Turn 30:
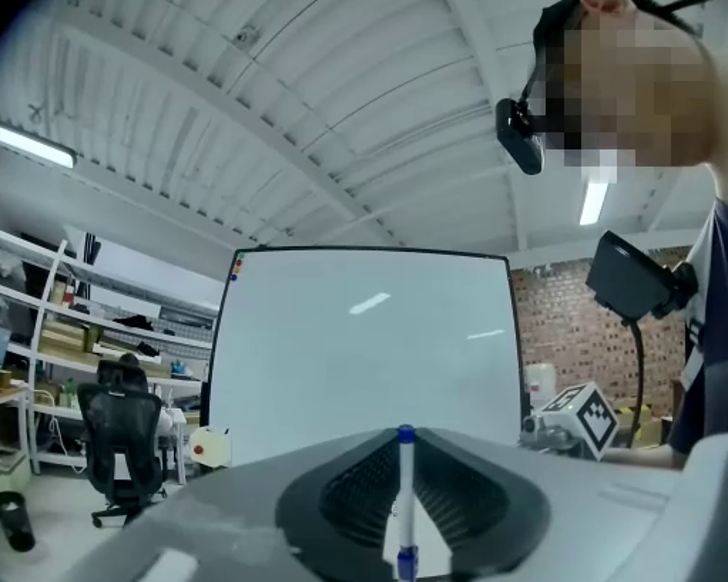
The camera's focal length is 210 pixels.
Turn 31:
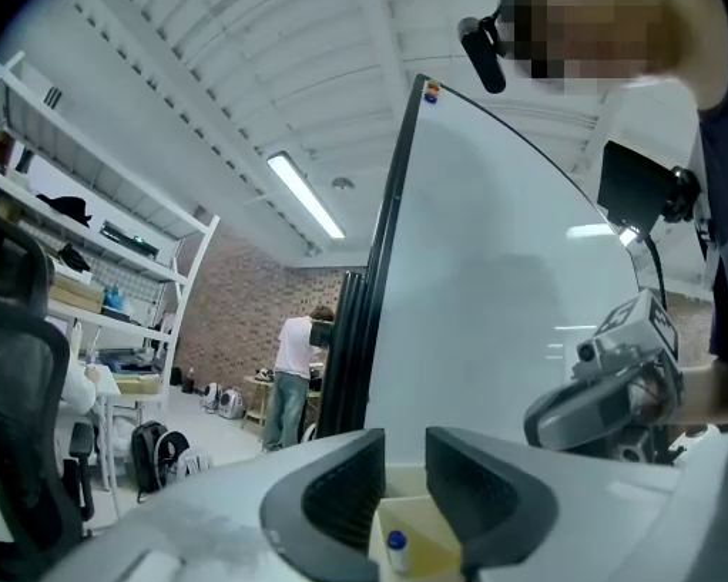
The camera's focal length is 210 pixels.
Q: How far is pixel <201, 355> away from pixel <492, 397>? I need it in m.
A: approximately 4.70 metres
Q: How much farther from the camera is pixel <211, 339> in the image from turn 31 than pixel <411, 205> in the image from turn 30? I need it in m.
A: 1.43 metres
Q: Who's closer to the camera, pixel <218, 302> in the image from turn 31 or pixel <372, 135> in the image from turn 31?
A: pixel <372, 135> in the image from turn 31
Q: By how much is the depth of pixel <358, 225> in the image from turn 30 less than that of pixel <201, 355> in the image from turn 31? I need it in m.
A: 1.27 metres
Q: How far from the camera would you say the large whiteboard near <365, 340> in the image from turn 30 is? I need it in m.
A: approximately 0.71 metres
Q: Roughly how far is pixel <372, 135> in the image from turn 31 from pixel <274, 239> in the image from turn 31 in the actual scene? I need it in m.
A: approximately 1.93 metres
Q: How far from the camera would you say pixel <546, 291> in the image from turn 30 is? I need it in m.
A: approximately 1.84 metres
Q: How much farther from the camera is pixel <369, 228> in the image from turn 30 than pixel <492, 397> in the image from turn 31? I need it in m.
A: 2.09 metres
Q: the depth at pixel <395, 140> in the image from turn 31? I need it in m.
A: approximately 1.61 metres
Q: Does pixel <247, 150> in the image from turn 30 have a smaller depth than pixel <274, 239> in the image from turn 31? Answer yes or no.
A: yes
